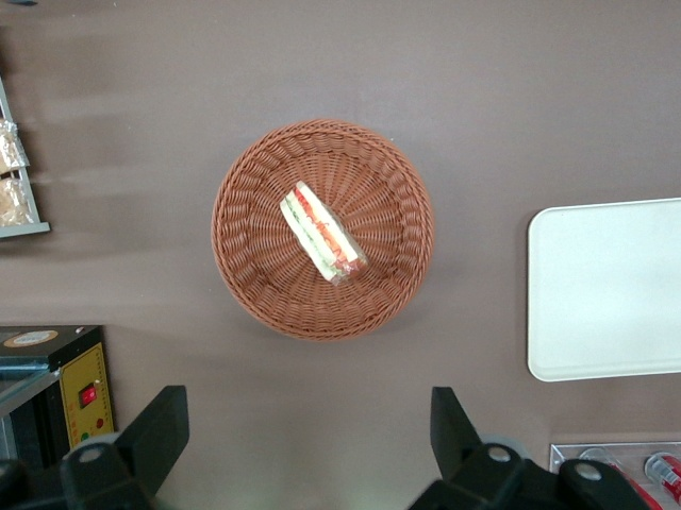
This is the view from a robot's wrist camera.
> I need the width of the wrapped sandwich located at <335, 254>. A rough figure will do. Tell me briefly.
Best guess: 2 inches.
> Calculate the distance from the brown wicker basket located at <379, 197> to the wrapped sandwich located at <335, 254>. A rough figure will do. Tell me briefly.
It's about 5 inches.
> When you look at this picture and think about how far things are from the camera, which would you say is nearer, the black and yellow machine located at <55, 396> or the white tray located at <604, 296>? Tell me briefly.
Going with the black and yellow machine.
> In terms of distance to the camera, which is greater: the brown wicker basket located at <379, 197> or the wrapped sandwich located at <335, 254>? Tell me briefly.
The brown wicker basket sits farther back.
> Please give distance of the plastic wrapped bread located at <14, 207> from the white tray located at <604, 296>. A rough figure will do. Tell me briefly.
Around 34 inches, point to point.
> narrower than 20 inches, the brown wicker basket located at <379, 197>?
yes
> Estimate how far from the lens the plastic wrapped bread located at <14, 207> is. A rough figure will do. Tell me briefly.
Looks like 22 inches.
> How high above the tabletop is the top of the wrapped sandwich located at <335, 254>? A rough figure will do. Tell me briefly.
It reaches 5 inches.
